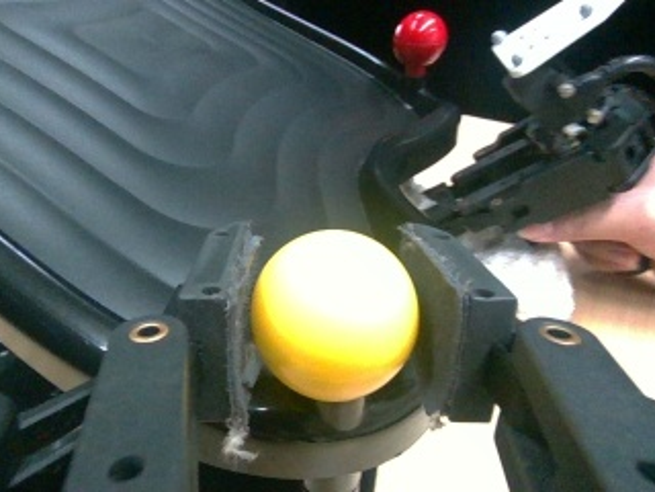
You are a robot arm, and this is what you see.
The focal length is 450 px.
<question>What distance separates the yellow ball at (334,312) from the camera (cm)?</question>
<answer>around 8.2 centimeters</answer>
<question>Distance of point (152,140) from the lens (cm)?</question>
<answer>around 18.7 centimeters</answer>
<question>Which has the larger distance to the camera, point (234,171) or point (166,322)?</question>
<answer>point (234,171)</answer>
<question>If you stretched a string from the yellow ball at (334,312) straight to point (166,322), how long would it be (cm)?</question>
<answer>around 3.0 centimeters</answer>
<question>From this vantage point, how far off is point (189,165) (cm)?</question>
<answer>around 18.7 centimeters</answer>
